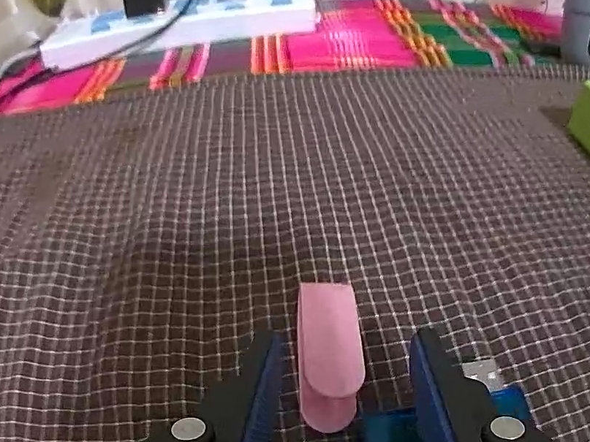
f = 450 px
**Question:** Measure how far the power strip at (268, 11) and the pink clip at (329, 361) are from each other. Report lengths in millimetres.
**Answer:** Around 316 mm

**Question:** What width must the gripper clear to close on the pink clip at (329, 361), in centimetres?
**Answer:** Around 1.9 cm

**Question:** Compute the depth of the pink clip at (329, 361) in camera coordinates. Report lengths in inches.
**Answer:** Around 4.8 in

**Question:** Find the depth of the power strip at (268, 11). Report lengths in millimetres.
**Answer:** Around 343 mm

